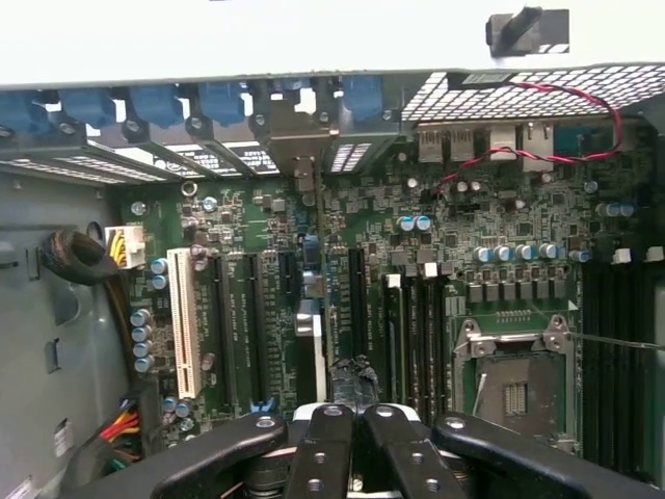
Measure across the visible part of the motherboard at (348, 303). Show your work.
True span ≈ 27.3 cm
Opposite edges: (131, 316), (582, 291)
Apparent span = √((582 - 131)² + (316 - 291)²) = 452 px
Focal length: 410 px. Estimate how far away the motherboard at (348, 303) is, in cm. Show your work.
Distance from the camera = focal length × true span / apparent span = 410 × 27.3 / 452 = 24.8 cm
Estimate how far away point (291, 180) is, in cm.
24.0
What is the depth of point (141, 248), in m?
0.23
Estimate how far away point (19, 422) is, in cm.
16.2
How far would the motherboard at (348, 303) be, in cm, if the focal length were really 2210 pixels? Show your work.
Distance from the camera = focal length × true span / apparent span = 2210 × 27.3 / 452 = 133.5 cm
